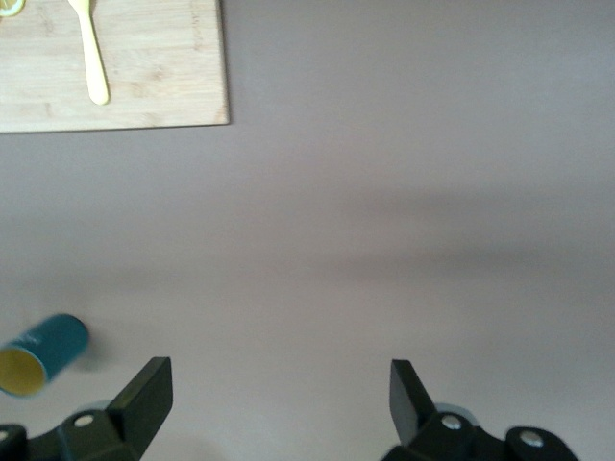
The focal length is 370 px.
Q1. Guess how far the bamboo cutting board at column 145, row 86 is from the lens.
A1. 48.2 cm

Q2. Can you tell me which is farther away, the spot at column 131, row 22 or the spot at column 189, row 383?
A2. the spot at column 189, row 383

Q3. I'm wondering how far the bamboo cutting board at column 145, row 86 is from the spot at column 41, row 273.
A3. 33.4 cm

Q4. What's the camera's distance to the spot at column 41, row 273?
A4. 56.8 cm

Q5. Length of the straight line joining the spot at column 131, row 22 and the spot at column 534, row 291?
A5. 65.1 cm

Q6. What distance separates the spot at column 534, row 291 from the camera?
A6. 52.7 cm

